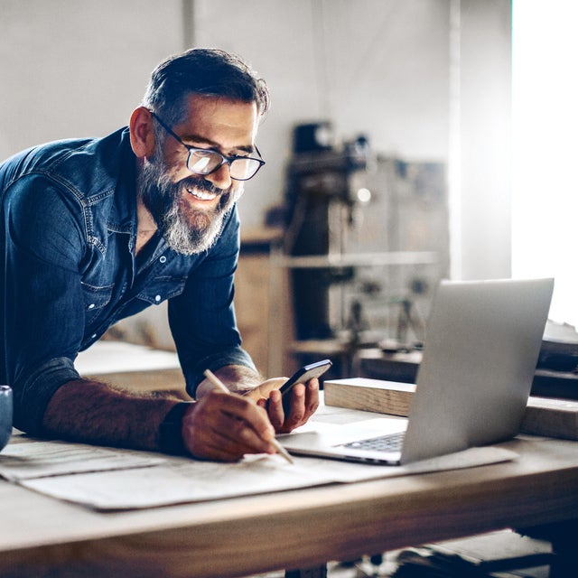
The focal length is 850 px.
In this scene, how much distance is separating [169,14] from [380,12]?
1.92 metres

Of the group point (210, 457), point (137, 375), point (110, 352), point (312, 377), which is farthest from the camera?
point (110, 352)

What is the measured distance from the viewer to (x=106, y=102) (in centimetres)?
518

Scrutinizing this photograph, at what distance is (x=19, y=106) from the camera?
4824 millimetres

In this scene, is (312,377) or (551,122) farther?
(551,122)

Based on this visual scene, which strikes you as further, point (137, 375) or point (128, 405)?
point (137, 375)

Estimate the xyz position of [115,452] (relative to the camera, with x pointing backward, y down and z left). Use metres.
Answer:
(-1.16, 0.22, 0.24)

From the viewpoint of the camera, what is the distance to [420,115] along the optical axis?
6.83 metres

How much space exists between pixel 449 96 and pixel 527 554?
6074 millimetres

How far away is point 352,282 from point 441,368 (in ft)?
16.3

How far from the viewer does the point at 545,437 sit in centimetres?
132

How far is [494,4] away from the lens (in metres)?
7.21

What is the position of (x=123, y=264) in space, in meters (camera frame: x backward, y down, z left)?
(-1.78, -0.05, 0.35)

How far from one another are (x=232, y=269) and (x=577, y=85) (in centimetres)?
171

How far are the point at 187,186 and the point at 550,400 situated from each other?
798 millimetres

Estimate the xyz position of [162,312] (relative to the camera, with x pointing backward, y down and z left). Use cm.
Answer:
(-547, 15, 82)

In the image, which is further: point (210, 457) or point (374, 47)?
point (374, 47)

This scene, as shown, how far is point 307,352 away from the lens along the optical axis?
238 inches

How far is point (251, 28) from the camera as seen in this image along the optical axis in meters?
5.87

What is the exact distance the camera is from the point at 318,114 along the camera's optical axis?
20.5 ft

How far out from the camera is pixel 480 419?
1193mm

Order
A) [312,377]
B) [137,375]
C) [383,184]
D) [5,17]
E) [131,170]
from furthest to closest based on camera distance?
[383,184], [5,17], [137,375], [131,170], [312,377]

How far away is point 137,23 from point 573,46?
9.89 feet
